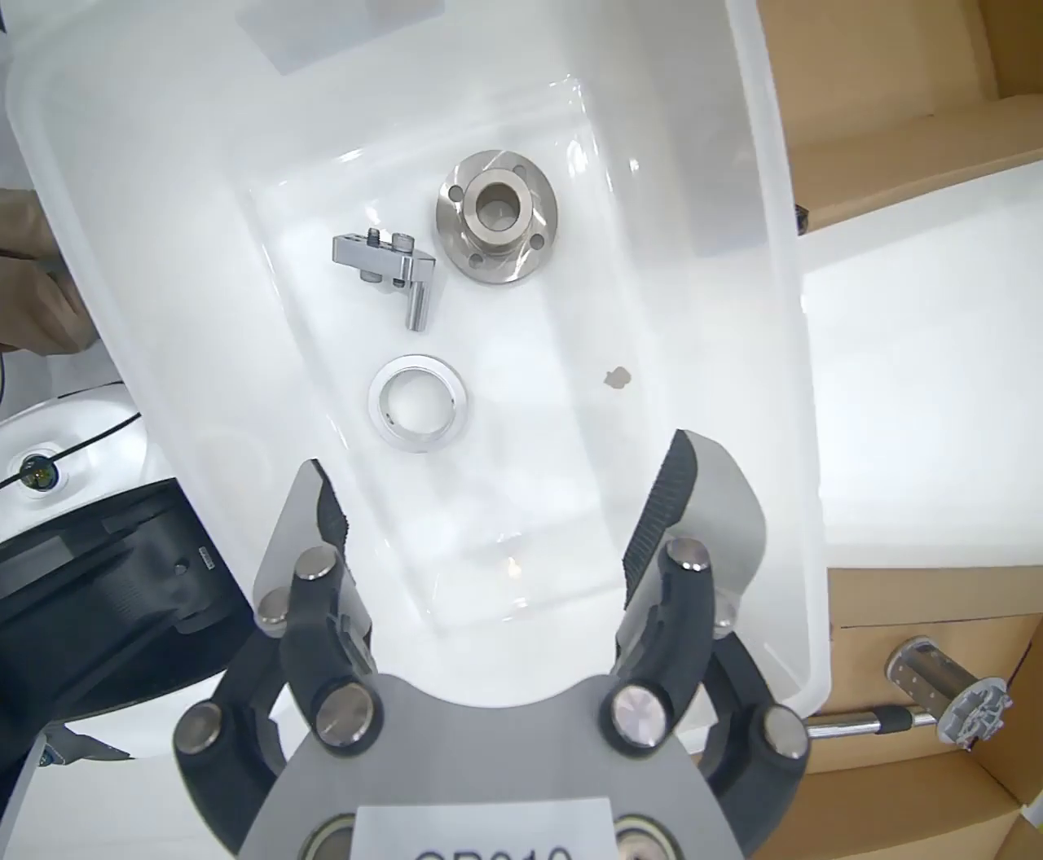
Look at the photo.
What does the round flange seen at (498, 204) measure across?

About 0.058 metres, judging by the image.

